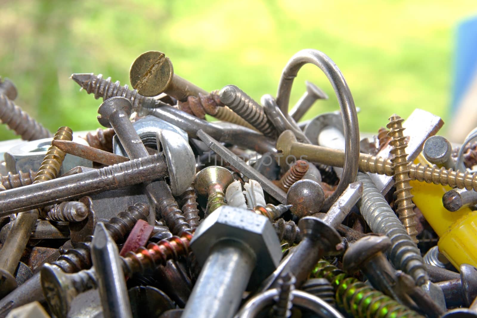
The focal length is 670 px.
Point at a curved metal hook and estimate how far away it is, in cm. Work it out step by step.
Pixel: (344, 107)
Edge pixels: (302, 50), (354, 180)
Apparent span = sqrt((354 - 302)^2 + (180 - 50)^2) = 140 px
True span ≈ 2.6 cm
Depth = focal length * true span / apparent span = 670 * 2.6 / 140 = 12.4 cm
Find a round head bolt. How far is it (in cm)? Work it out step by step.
Pixel: (177, 160)
Edge pixels: (169, 130), (185, 190)
Apparent span = sqrt((185 - 169)^2 + (190 - 130)^2) = 62 px
True span ≈ 1.1 cm
Depth = focal length * true span / apparent span = 670 * 1.1 / 62 = 11.9 cm
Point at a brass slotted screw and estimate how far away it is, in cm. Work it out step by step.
Pixel: (402, 176)
Edge pixels: (394, 114), (416, 243)
Apparent span = sqrt((416 - 394)^2 + (243 - 114)^2) = 131 px
True span ≈ 2.5 cm
Depth = focal length * true span / apparent span = 670 * 2.5 / 131 = 12.8 cm
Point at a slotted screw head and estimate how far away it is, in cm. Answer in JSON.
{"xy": [151, 73], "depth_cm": 14.1}
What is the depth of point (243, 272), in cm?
9.9
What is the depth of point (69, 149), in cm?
13.0
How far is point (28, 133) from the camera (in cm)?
17.3
